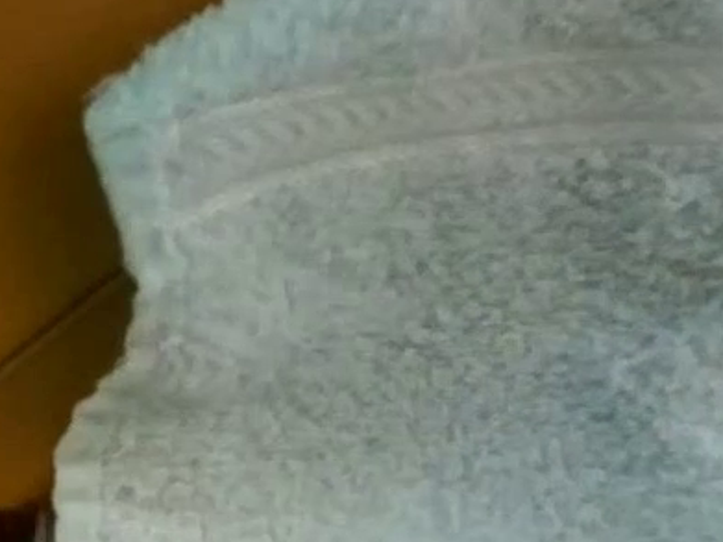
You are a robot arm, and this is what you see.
Operator: How far from the point at x=542, y=287 is the point at x=640, y=54? Answer in centimetres. Round it. Leave out the unit.
Robot: 4
Operator: distance from camera to the point at x=215, y=474? Answer in centimetres. Round it. Leave out the unit.
Robot: 20
Operator: how far away is the point at x=272, y=430 from the camera in this shot
Answer in centimetres. Round it. Leave out the unit.
Robot: 21
Operator: distance from camera to the point at x=217, y=391? Answer in centimetres. Round it. Leave out the unit.
Robot: 20
Operator: What depth does the camera see the point at x=283, y=450 at? Answer in centimetres. Round it. Leave out the unit.
Robot: 21
Operator: how far away is the point at x=640, y=54 from the camera in this shot
Answer in centimetres. Round it. Leave out the unit.
Robot: 22
Operator: I'm wondering how far the point at x=215, y=474 is from the point at x=313, y=282. Answer in centimetres. Round it. Leave out the unit.
Robot: 3
Operator: What is the depth value of the point at x=542, y=287? Answer in centimetres. Round it. Leave out the unit.
Robot: 23
